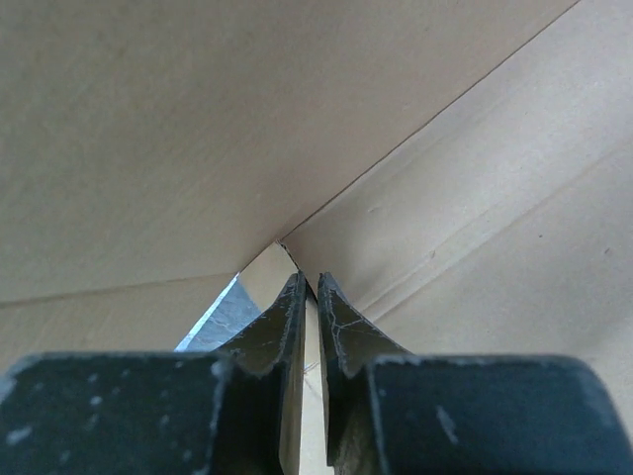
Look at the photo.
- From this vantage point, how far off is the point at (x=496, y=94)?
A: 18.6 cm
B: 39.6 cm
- A: 18.6 cm
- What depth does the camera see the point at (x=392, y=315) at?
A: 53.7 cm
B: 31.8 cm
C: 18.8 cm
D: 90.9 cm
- C: 18.8 cm
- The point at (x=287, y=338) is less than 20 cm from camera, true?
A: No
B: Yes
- B: Yes
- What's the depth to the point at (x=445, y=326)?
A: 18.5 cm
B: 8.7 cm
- A: 18.5 cm
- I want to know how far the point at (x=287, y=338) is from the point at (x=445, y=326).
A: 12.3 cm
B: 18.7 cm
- A: 12.3 cm
